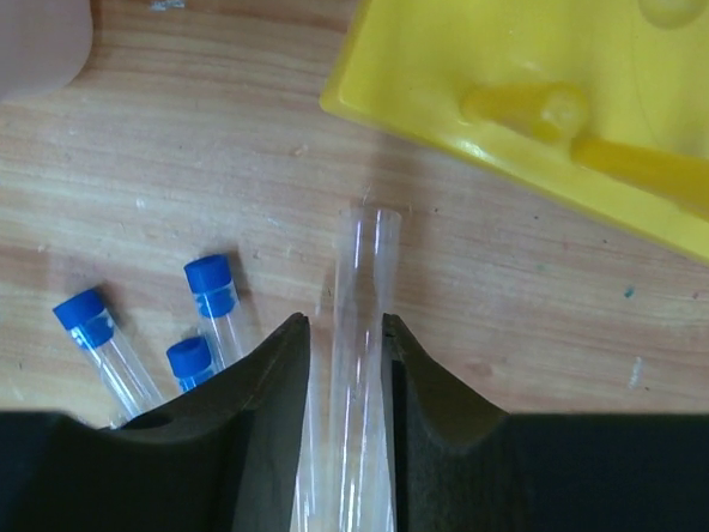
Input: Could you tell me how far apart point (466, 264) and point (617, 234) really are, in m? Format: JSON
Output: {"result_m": 0.046}
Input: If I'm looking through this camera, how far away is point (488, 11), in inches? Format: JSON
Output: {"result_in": 4.8}
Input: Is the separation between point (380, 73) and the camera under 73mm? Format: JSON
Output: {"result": false}
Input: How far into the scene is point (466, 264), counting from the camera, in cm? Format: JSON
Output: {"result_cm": 15.8}
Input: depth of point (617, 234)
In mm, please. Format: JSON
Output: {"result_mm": 152}
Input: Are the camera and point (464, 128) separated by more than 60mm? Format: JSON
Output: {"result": true}
